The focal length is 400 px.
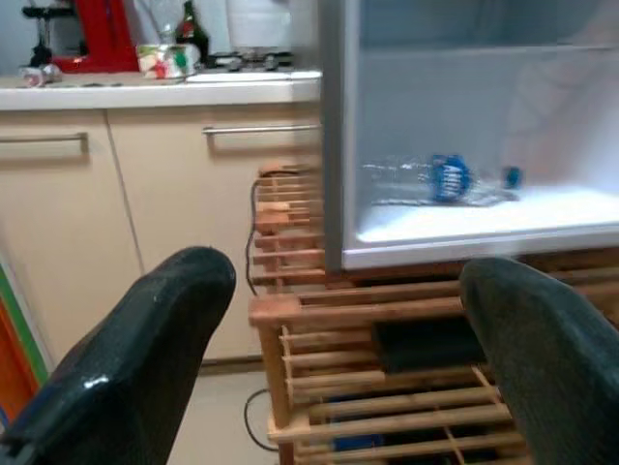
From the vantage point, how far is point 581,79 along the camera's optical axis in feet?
1.71

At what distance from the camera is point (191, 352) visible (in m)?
0.08

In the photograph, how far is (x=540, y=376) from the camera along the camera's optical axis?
2.81 inches

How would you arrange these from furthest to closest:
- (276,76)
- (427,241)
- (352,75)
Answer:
(276,76)
(427,241)
(352,75)

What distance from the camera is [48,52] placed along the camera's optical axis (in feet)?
3.39

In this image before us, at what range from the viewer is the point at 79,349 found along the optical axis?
0.06 m

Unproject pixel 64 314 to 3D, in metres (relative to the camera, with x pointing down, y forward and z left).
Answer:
(0.201, 0.965, 0.613)

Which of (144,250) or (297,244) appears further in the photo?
(144,250)

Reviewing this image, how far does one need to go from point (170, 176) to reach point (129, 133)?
0.12 metres

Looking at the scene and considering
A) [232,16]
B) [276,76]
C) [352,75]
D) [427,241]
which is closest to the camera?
[352,75]

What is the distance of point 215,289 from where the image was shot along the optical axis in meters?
0.09

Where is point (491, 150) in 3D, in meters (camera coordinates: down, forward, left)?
(-0.128, 0.612, -0.280)

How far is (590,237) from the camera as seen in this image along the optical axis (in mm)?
468

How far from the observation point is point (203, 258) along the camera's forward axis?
0.09 m

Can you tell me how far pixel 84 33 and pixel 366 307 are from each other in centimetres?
103.2

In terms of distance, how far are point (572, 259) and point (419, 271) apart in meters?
0.20

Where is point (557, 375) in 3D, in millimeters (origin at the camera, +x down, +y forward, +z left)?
(24, 66, -42)

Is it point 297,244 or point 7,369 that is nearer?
point 297,244

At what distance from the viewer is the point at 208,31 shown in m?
1.20

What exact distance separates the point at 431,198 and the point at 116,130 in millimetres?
634

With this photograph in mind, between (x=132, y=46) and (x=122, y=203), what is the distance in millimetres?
496

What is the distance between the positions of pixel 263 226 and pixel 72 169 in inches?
19.46

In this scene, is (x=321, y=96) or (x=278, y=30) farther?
(x=278, y=30)
